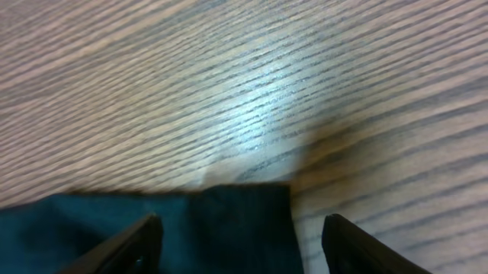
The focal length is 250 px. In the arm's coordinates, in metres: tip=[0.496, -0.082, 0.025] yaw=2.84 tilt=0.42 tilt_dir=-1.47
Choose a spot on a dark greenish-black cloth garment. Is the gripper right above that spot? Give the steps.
Dark greenish-black cloth garment: at (229, 232)
Spot straight below the gripper: (252, 201)
Error right in the picture ≈ -0.012 m
Error up in the picture ≈ -0.016 m
Picture right, in the arm's axes = (cos(yaw), sin(yaw)) = (cos(2.84), sin(2.84)) = (-0.955, 0.297)
Picture up, in the arm's axes = (-sin(yaw), cos(yaw)) = (-0.297, -0.955)
Move = error right * picture right + error up * picture up = -0.012 * (-0.955, 0.297) + (-0.016) * (-0.297, -0.955) = (0.016, 0.012) m
New position = tip + move = (0.496, -0.082) + (0.016, 0.012) = (0.512, -0.070) m
Length of the move = sqrt(0.016^2 + 0.012^2) = 0.02000 m
Lined up (within 0.02 m)? 0.02000 >= 0.02, so no
